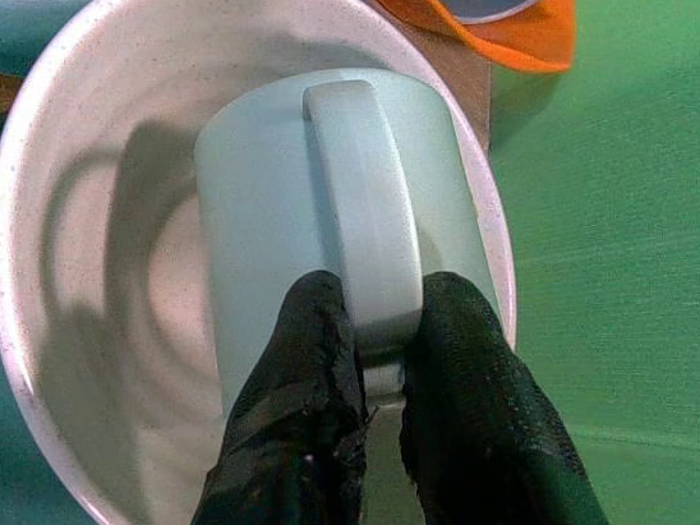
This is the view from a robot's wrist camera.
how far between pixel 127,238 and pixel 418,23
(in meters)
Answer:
0.164 meters
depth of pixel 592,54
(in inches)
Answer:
10.1 inches
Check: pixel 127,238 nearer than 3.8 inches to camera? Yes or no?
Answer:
no
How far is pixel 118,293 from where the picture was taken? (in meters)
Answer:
0.133 meters
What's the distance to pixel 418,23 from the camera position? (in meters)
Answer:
0.230 meters
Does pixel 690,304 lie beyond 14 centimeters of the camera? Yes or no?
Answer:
yes
